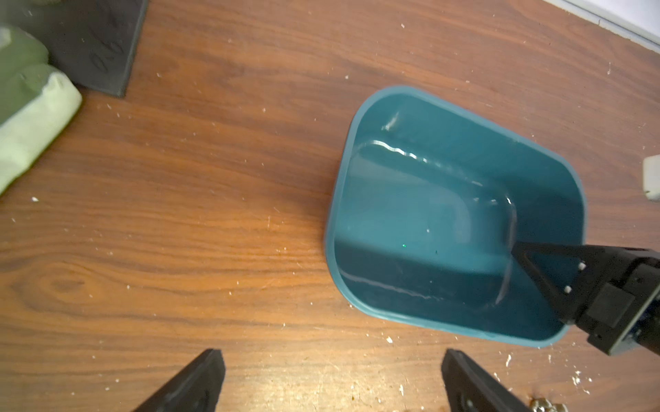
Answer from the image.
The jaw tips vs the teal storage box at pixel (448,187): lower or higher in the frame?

lower

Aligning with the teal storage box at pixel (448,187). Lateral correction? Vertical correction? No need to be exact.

right 13 cm, up 0 cm

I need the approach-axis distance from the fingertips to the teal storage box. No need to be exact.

~19 cm

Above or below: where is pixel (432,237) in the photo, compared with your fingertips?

above

